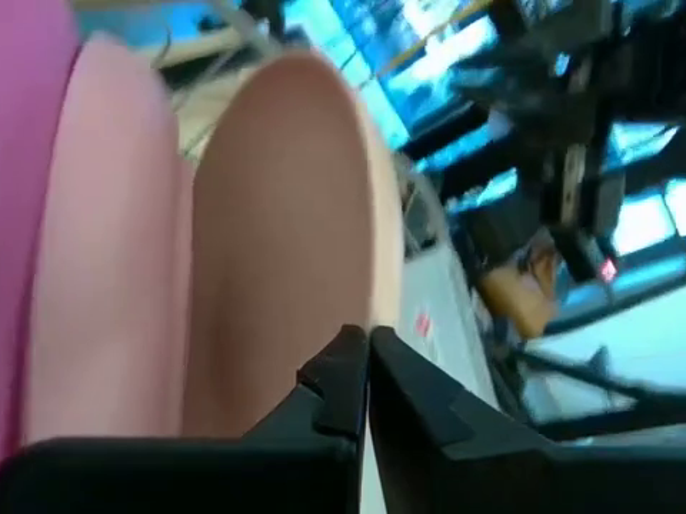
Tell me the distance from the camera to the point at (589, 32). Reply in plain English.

Measured from the camera, the point at (589, 32) is 25.8 centimeters away.

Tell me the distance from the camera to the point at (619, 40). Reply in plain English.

Measured from the camera, the point at (619, 40) is 26.0 centimeters away.

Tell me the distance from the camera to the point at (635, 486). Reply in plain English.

Measured from the camera, the point at (635, 486) is 3.6 centimeters away.

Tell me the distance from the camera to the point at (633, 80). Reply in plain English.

Measured from the camera, the point at (633, 80) is 25.8 centimeters away.

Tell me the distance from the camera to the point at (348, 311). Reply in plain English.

Measured from the camera, the point at (348, 311) is 12.3 centimeters away.

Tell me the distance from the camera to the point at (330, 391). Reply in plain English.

Measured from the camera, the point at (330, 391) is 6.9 centimeters away.

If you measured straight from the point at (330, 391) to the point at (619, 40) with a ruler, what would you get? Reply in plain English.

Straight-line distance, the point at (330, 391) to the point at (619, 40): 28.0 centimeters.

